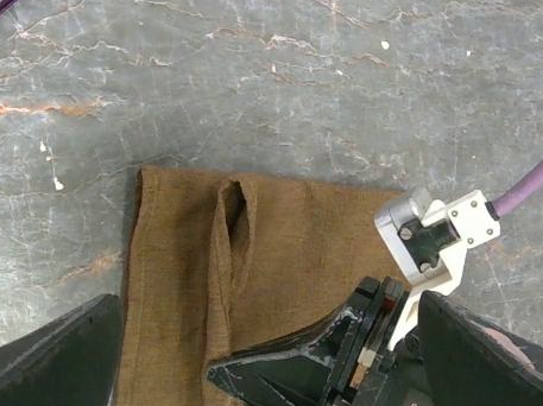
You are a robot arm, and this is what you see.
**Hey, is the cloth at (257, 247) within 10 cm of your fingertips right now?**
No

